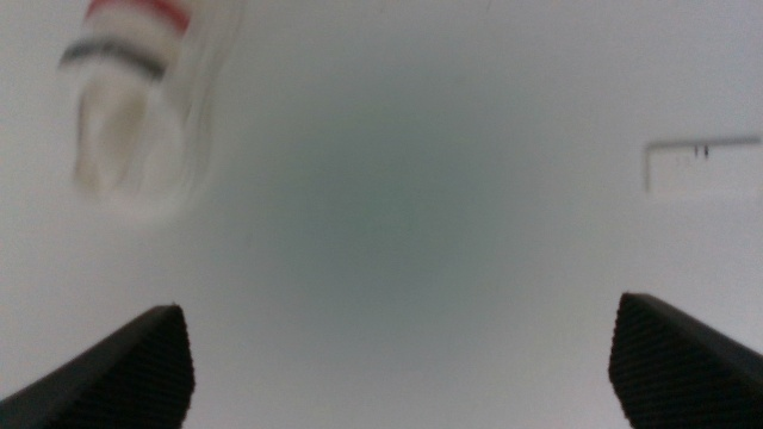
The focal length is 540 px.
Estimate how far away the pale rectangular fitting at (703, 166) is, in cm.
25.5
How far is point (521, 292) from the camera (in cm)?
26.3
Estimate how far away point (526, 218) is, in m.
0.258
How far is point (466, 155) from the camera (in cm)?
25.5
